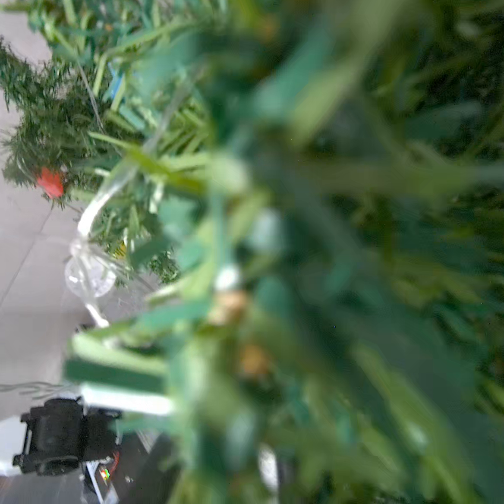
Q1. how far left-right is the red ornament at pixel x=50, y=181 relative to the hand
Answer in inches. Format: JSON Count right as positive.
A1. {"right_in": -8.7}

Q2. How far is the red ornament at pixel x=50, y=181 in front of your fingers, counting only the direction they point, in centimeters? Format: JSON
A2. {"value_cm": 26.7}

